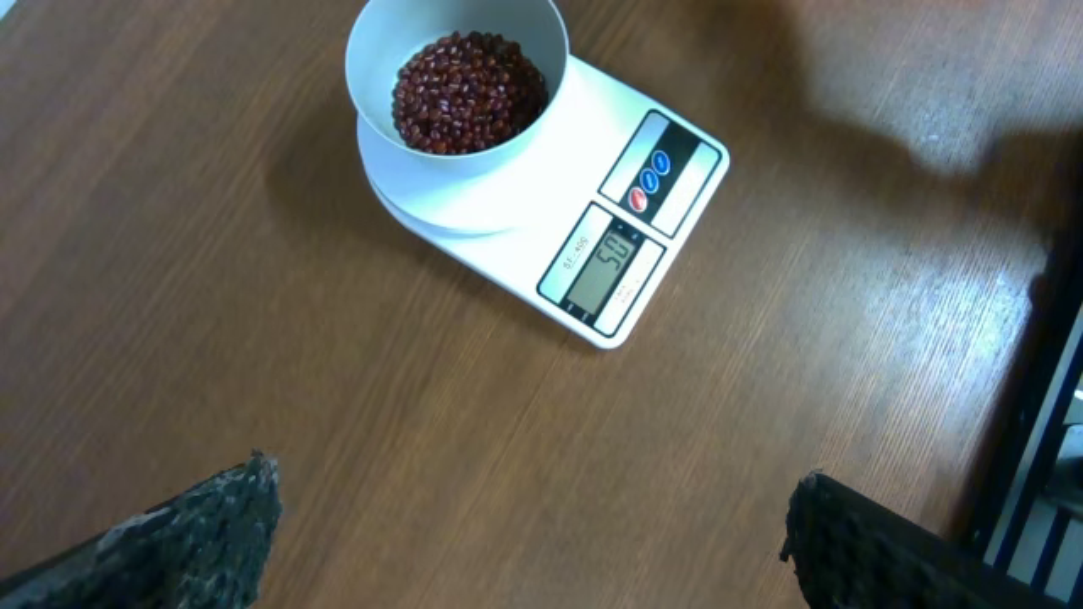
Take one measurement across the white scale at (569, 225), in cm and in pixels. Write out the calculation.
Actual size ≈ 15.2 cm
Edges: (468, 267), (591, 68)
Apparent size = √((591 − 468)² + (267 − 68)²) = 234 px
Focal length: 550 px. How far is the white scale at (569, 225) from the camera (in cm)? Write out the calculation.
Depth = focal length × actual size / apparent size = 550 × 15.2 / 234 = 35.7 cm
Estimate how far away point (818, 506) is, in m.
0.091
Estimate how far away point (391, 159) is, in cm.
33.2
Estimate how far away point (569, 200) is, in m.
0.339
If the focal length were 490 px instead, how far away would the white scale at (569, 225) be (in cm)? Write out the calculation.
Depth = focal length × actual size / apparent size = 490 × 15.2 / 234 = 31.8 cm
